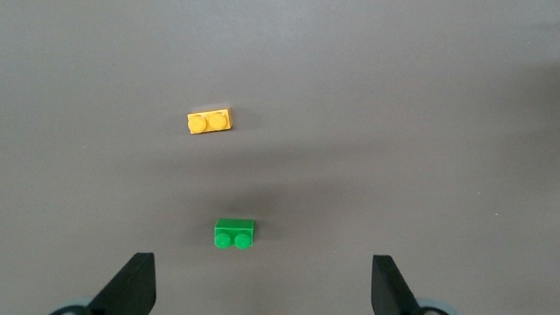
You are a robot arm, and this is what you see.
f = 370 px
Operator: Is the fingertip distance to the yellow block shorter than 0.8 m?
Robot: yes
